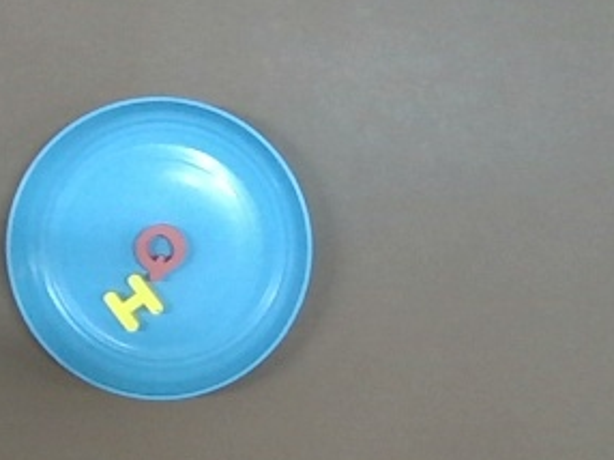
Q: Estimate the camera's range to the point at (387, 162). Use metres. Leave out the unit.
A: 0.565
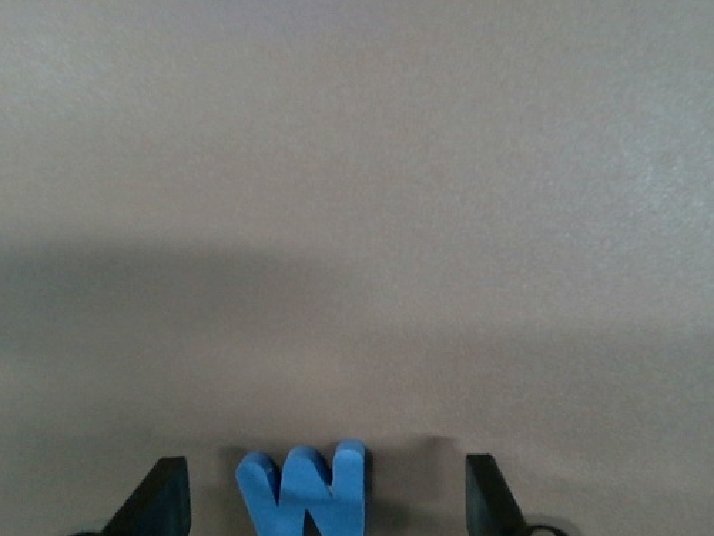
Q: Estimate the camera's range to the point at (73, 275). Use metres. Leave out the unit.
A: 0.176
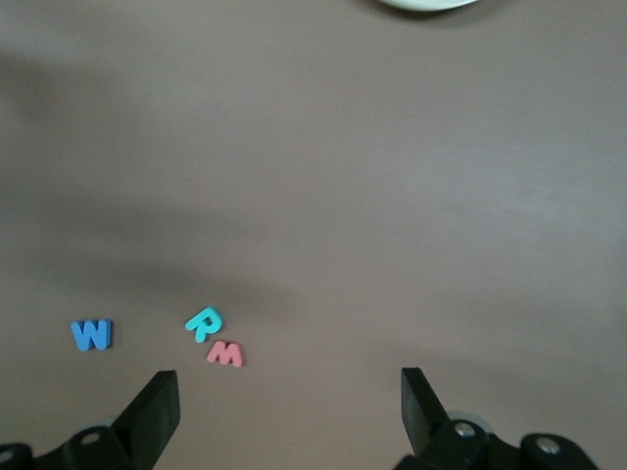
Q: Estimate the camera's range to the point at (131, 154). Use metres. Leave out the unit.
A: 0.381
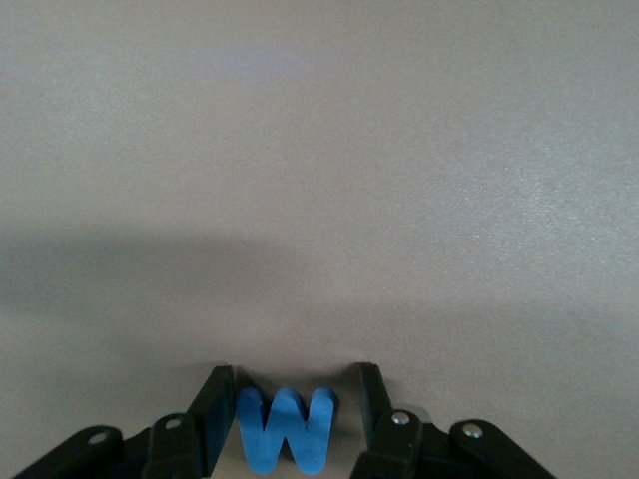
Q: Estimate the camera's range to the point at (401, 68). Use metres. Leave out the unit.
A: 0.153
